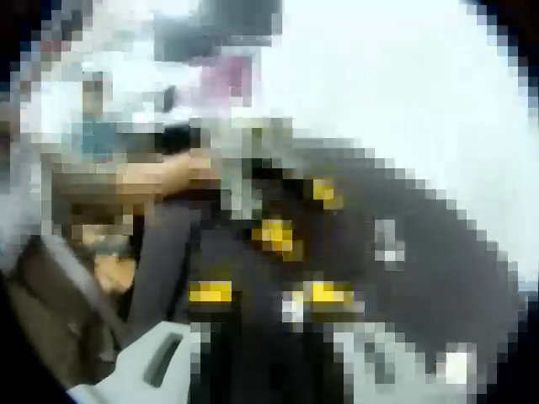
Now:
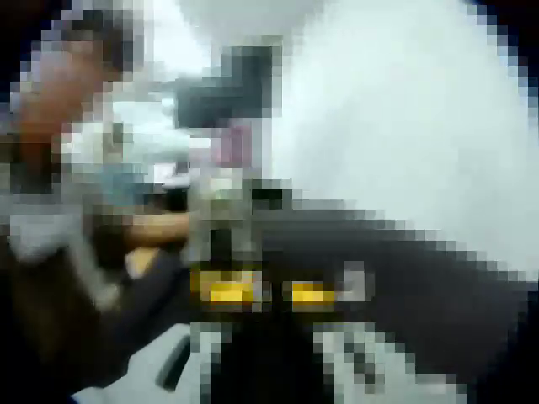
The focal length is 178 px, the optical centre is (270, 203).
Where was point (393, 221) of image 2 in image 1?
[406, 172]
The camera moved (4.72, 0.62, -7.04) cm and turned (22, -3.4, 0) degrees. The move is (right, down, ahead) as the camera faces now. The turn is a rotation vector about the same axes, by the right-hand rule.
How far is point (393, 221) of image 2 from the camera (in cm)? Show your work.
Match in image 1: (406, 172)
Lens distortion: too large to triangulate
Depth by eye ≈ 48.4 cm
